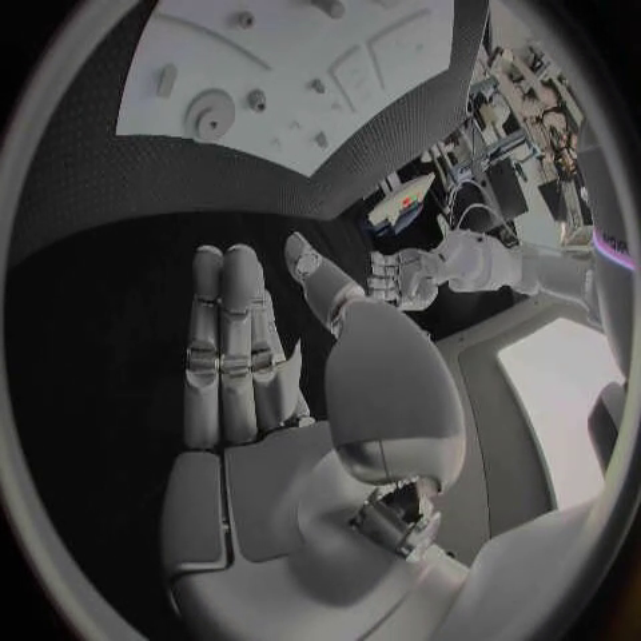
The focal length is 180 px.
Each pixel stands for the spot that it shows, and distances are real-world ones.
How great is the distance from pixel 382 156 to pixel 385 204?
3.139ft

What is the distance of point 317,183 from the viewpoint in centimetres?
44.0

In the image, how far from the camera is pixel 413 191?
1.191 meters

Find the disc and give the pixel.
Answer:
(210, 110)

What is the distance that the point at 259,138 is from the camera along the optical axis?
217 millimetres

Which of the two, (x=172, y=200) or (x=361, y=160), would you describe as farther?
(x=361, y=160)

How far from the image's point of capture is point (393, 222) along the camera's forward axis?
1.613m

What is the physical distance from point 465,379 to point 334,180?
225.8 centimetres

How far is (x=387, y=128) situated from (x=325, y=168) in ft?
0.598

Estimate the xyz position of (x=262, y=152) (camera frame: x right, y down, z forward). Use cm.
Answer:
(-9.0, -22.9, 24.9)

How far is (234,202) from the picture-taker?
0.329 meters

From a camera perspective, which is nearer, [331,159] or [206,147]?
[206,147]

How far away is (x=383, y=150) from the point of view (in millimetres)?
410

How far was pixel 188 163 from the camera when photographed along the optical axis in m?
0.182

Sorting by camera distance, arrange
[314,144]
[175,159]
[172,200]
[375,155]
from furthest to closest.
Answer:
[375,155] → [314,144] → [172,200] → [175,159]

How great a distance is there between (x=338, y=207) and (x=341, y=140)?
1.225 feet

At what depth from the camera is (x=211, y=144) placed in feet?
0.596

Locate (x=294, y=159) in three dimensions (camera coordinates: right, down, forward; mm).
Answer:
(-42, -259, 306)
